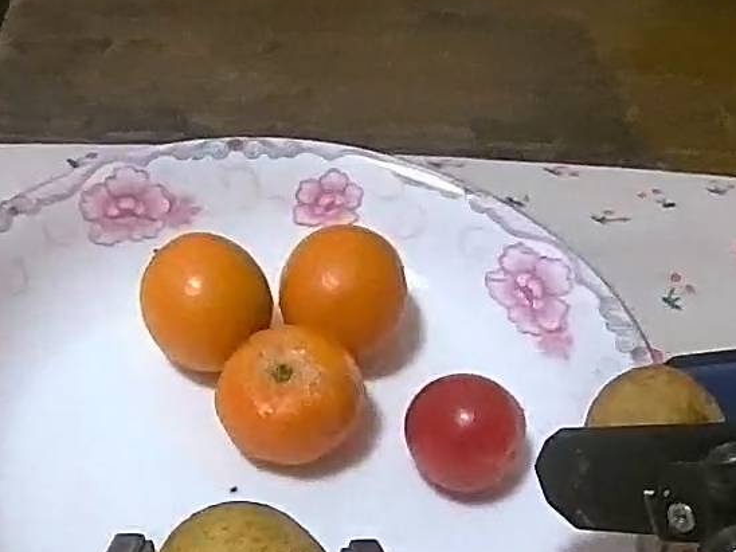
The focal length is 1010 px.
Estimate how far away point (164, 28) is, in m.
0.425
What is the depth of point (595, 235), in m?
0.303
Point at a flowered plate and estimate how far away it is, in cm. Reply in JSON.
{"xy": [28, 425], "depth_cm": 23.9}
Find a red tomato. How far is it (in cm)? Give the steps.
Position in the image: (461, 419)
Edge pixels: (404, 434), (524, 434)
Apparent size = 524 - 404 = 120 px
Real size ≈ 2.8 cm
Depth = focal length × real size / apparent size = 1010 × 2.8 / 120 = 23.6 cm
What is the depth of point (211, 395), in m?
0.252
